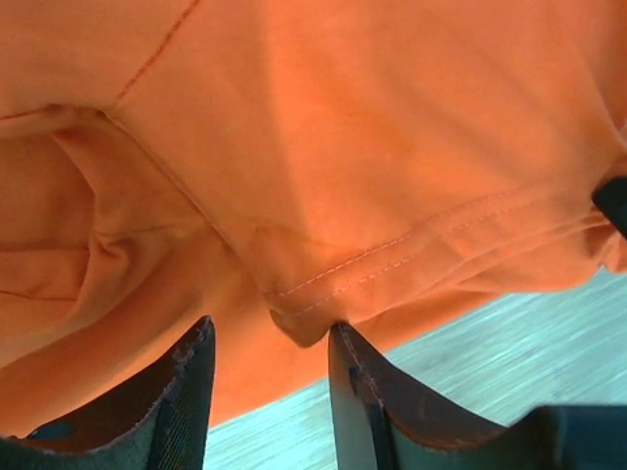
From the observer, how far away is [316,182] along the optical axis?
14.4 centimetres

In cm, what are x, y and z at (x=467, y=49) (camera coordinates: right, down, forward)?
(4.4, -5.3, 15.8)

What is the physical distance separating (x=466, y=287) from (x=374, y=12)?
0.102 m

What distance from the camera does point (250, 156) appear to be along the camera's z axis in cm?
13.2

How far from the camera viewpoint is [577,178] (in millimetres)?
195

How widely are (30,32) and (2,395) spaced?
0.089m

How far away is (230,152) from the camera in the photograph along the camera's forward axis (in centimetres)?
13.0

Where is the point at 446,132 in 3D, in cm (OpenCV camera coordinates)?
(3.9, -3.0, 16.2)

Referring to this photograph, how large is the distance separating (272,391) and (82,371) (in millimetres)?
66

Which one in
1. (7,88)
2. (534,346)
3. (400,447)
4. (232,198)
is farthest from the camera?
(534,346)

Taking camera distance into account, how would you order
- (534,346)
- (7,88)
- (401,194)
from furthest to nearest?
(534,346) → (401,194) → (7,88)

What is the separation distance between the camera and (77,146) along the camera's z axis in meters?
0.117

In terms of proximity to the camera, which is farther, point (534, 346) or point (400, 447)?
point (534, 346)

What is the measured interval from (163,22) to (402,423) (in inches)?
3.58

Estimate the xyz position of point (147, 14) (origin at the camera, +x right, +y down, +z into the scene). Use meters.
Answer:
(-0.034, -0.045, 0.108)

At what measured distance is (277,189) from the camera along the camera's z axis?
139mm

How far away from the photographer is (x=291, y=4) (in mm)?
125

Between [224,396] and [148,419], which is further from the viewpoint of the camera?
[224,396]

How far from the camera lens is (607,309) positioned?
291 millimetres

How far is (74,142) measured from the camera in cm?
11.7

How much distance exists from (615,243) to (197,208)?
0.170m

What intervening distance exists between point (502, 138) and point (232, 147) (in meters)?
0.092

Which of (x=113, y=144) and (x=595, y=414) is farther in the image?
(x=113, y=144)
